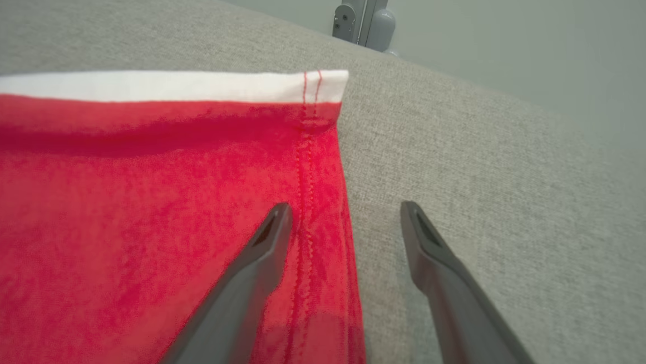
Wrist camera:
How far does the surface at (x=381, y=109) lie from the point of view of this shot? Seen from the camera, the surface at (x=381, y=109) lies at a depth of 17.0 cm.
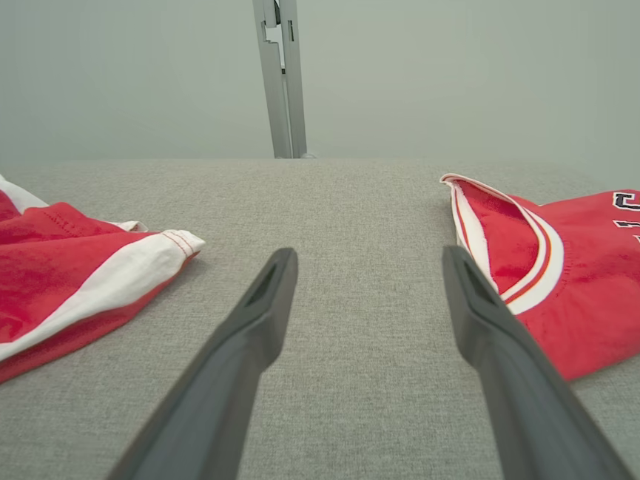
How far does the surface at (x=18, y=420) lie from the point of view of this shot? Seen from the camera, the surface at (x=18, y=420) lies at a depth of 20.3 cm.
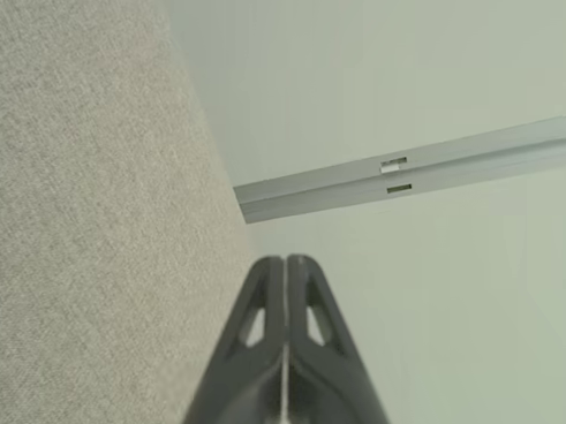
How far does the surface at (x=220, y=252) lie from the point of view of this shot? Seen from the camera, the surface at (x=220, y=252) lies at a depth of 38.6 cm.
